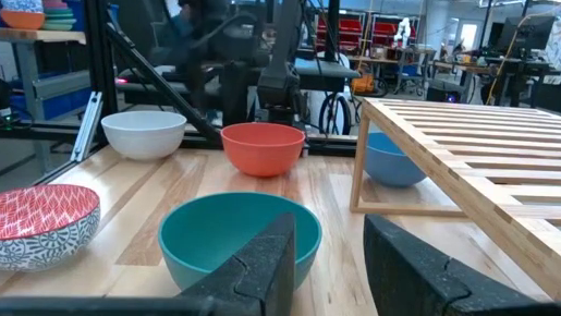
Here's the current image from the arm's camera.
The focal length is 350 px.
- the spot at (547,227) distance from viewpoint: 15.5cm.
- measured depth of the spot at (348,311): 33.0cm.
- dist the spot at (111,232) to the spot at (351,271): 29.4cm.
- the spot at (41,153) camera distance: 240.4cm.
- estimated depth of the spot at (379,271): 8.5cm.
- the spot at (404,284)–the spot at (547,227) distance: 13.0cm.
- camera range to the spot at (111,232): 44.1cm.
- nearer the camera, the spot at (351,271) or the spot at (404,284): The spot at (404,284).
